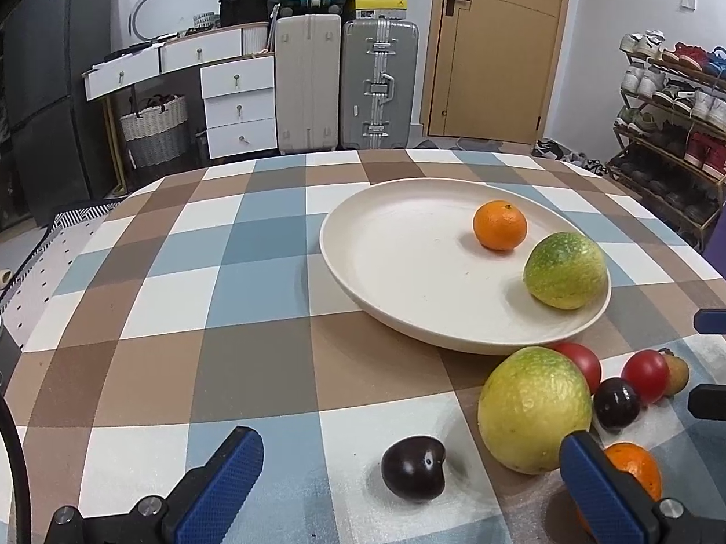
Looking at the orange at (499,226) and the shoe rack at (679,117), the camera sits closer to the orange.
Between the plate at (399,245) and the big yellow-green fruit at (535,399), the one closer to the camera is the big yellow-green fruit.
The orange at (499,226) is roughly 1.5 inches across.
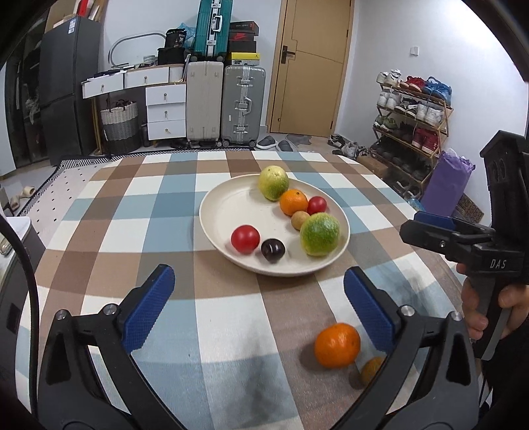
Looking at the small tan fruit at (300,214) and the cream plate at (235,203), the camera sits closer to the small tan fruit.
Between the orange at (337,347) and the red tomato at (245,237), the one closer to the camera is the orange.
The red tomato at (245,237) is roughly 1.2 inches across.
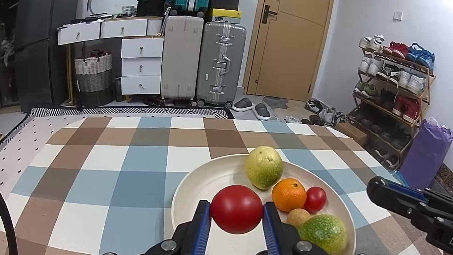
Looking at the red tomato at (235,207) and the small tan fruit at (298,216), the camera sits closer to the red tomato.
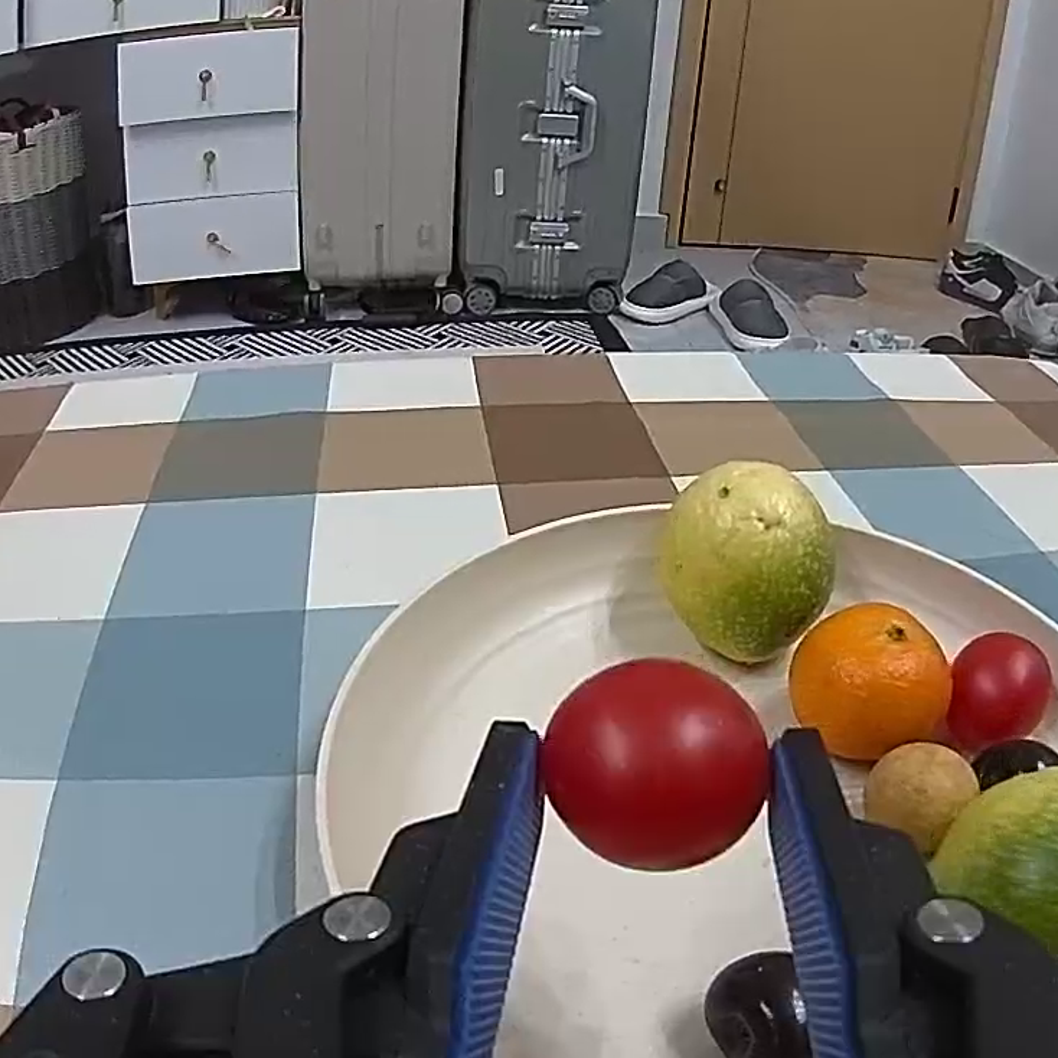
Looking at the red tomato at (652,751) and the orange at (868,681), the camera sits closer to the red tomato.
